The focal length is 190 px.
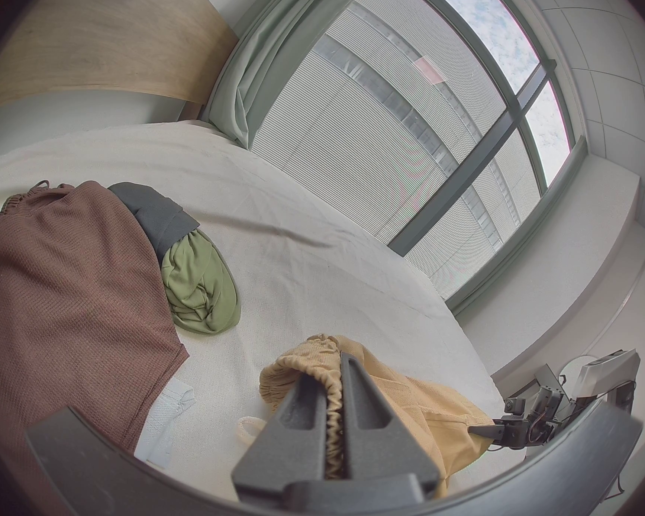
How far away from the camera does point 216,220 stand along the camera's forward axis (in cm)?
34.7

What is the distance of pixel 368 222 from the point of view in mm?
1371

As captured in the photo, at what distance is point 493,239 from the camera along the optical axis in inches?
59.07

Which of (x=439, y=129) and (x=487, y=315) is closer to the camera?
(x=439, y=129)

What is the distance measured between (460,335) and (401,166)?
1.12m

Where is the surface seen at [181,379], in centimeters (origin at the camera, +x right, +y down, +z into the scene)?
(-14.0, 12.0, 14.6)

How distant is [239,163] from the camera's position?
0.68 metres

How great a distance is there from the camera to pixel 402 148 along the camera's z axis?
3.557 ft

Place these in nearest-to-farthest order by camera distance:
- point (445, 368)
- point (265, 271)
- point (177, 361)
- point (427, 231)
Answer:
point (177, 361)
point (265, 271)
point (445, 368)
point (427, 231)

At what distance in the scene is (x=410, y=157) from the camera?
3.702 ft

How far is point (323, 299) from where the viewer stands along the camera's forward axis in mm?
394

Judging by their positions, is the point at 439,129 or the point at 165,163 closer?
the point at 165,163

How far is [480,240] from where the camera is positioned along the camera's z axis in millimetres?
1480

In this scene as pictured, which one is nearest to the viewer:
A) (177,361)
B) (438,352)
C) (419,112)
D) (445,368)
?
(177,361)

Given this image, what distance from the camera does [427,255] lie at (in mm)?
1504

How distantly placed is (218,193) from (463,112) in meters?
1.62

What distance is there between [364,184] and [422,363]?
1.08 meters

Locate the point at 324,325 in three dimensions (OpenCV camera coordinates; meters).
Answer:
(0.003, 0.123, 0.340)

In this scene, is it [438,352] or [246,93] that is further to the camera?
[246,93]

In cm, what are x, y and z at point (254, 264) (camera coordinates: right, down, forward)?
(-12.4, 1.1, 34.3)

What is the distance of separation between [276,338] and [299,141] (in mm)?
1071

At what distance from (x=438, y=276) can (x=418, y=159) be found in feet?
3.57

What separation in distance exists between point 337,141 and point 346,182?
266 mm
